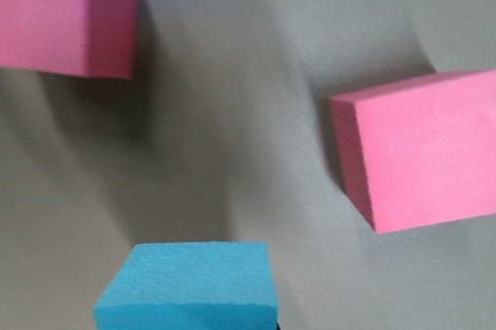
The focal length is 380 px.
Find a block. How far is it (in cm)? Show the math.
Location: (184, 315)
Edges: (97, 328), (275, 328)
Size in the image = 275 - 97 = 178 px
True size ≈ 5.4 cm
Depth = focal length × true size / size in the image = 380 × 5.4 / 178 = 11.5 cm
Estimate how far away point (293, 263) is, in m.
0.23
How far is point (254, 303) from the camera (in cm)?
11.0
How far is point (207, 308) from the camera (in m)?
0.11
